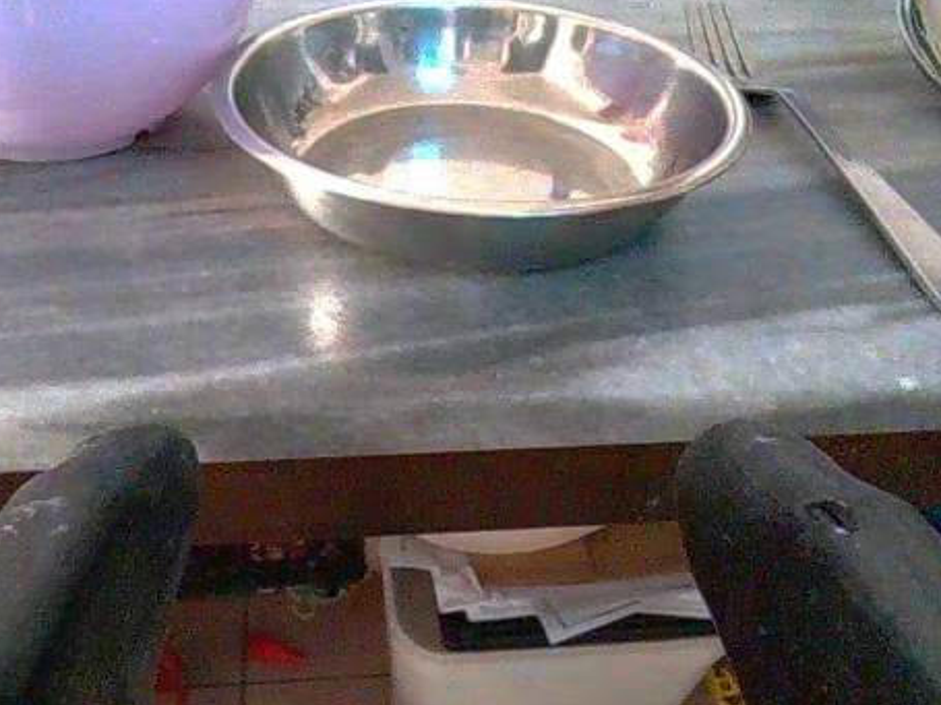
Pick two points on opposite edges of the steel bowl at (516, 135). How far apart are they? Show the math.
Actual size ~ 13.5 cm
Edge pixels: (218, 114), (742, 152)
Apparent size = sqrt((742 - 218)**2 + (152 - 114)**2) = 525 px
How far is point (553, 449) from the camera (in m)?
0.19
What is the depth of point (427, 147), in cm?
25.6
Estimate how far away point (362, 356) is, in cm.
19.4
